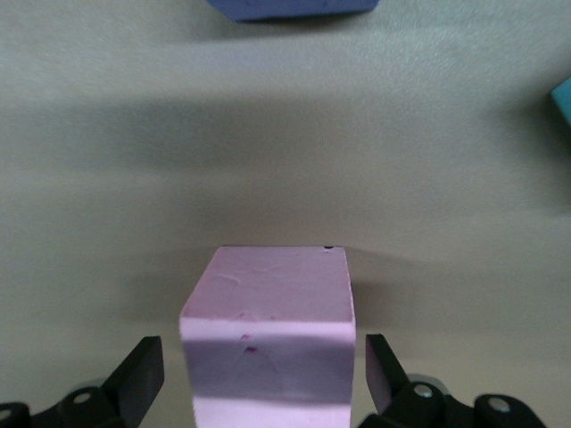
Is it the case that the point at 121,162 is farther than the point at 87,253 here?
No

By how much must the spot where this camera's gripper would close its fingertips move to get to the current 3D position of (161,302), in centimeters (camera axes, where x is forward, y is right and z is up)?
(2.7, -5.9, 1.1)

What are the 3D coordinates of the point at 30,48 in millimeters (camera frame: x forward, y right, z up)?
(148, -111, 72)

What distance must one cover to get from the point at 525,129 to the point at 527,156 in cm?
1.2

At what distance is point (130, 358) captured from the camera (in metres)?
0.128

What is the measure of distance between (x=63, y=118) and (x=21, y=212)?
6.0cm

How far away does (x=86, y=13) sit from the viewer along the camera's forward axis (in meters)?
0.141

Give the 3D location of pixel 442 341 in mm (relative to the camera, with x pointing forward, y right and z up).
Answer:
(183, 83, -68)

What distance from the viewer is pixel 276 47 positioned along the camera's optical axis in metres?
0.139

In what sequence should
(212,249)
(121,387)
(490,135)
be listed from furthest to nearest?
(212,249)
(490,135)
(121,387)

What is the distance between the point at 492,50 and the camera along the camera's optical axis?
13.3 cm

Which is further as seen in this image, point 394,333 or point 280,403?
point 394,333

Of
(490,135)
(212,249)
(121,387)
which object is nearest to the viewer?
(121,387)

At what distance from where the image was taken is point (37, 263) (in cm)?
18.9

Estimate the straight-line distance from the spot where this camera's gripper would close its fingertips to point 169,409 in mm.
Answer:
110

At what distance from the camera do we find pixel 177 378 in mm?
211

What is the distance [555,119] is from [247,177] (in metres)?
0.131

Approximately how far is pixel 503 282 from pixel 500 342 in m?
0.037

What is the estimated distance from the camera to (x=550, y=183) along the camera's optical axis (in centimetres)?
14.9

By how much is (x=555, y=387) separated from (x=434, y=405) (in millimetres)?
144

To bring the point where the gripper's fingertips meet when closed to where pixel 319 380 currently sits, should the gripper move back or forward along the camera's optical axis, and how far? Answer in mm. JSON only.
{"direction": "back", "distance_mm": 40}

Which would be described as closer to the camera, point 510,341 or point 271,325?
point 271,325

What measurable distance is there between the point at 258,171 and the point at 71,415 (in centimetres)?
10.9

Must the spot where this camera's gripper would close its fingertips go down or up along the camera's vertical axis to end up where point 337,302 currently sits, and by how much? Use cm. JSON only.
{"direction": "up", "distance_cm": 2.7}

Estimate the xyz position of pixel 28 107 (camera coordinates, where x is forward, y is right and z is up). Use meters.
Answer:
(0.158, -0.120, 0.050)

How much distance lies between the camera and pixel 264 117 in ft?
0.492

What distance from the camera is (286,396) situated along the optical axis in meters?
0.127
